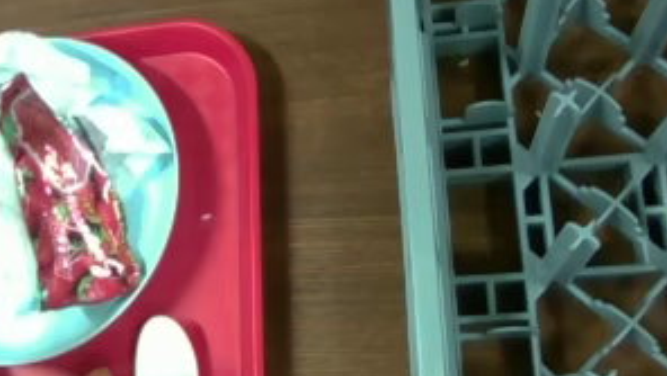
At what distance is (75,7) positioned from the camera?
444mm

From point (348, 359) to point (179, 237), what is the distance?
11.0 centimetres

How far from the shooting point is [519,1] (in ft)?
1.265

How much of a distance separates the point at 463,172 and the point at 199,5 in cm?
18.7

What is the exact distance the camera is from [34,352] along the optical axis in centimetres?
37.0

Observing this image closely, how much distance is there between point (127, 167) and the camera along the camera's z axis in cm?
38.7

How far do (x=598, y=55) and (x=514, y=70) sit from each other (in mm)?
41

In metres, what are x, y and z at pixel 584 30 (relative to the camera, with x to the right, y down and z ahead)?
(0.124, -0.078, 0.377)

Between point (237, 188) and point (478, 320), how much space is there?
0.465 ft

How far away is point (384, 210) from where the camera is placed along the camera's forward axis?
0.377 metres

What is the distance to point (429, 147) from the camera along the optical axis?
0.283 metres

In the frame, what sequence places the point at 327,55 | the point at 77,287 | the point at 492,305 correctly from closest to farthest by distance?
1. the point at 492,305
2. the point at 77,287
3. the point at 327,55

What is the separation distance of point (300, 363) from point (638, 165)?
185mm

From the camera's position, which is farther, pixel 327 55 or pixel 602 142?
pixel 327 55

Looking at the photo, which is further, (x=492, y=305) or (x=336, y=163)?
(x=336, y=163)

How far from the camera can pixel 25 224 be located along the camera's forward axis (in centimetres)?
37.7

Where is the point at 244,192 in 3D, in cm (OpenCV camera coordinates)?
(-4.7, 0.3, 38.1)

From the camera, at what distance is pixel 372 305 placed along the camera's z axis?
1.195 ft

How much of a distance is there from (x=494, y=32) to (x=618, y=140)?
0.080m

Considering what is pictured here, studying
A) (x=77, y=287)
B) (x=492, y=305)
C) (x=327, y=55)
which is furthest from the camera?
(x=327, y=55)

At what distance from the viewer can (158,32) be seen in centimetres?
41.1

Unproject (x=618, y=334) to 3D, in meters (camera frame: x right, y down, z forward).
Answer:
(0.125, 0.065, 0.326)

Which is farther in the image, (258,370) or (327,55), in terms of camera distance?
(327,55)
